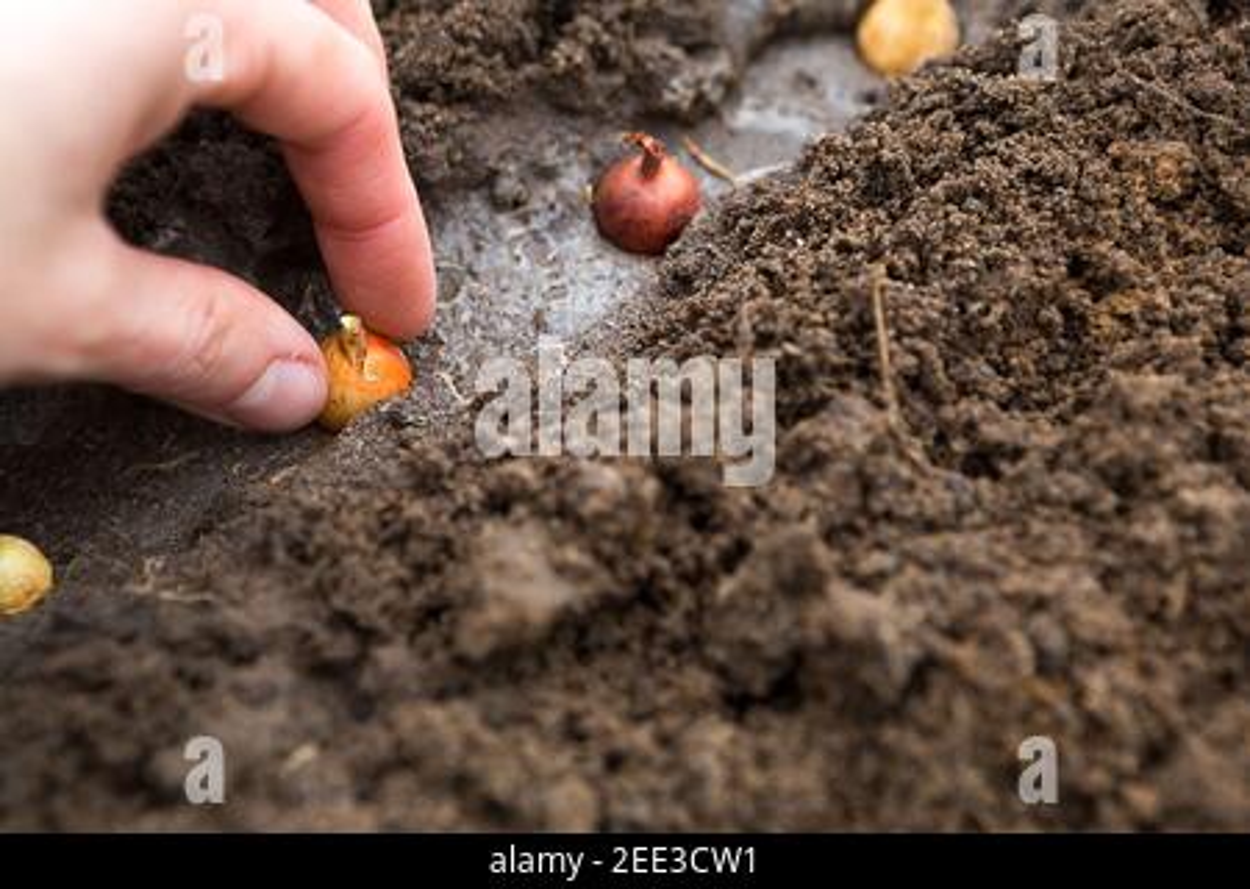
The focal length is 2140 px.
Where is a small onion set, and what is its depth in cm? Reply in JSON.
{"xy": [645, 198], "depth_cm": 48.5}
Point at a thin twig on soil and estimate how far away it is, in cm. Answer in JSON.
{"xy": [890, 370], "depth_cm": 38.6}
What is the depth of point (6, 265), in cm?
35.1
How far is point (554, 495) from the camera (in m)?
0.366
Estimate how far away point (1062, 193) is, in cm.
42.4
